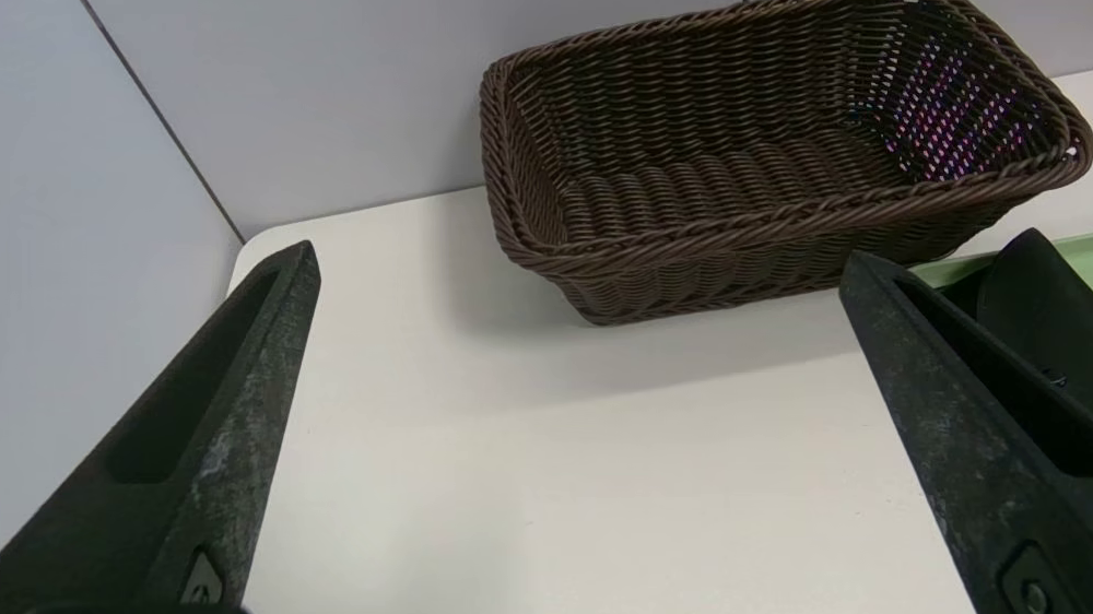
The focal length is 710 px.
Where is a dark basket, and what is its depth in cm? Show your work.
Location: (777, 219)
Opposite edges: (490, 207), (1056, 84)
Apparent size = sqrt((1056 - 490)^2 + (207 - 84)^2) = 579 px
True size: about 29.9 cm
Distance from the camera = focal length * true size / apparent size = 710 * 29.9 / 579 = 36.7 cm
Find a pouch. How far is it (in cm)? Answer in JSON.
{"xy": [1038, 297], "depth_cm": 35.0}
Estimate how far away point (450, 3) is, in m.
0.446
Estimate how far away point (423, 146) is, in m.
0.525
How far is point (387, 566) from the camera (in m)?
0.363
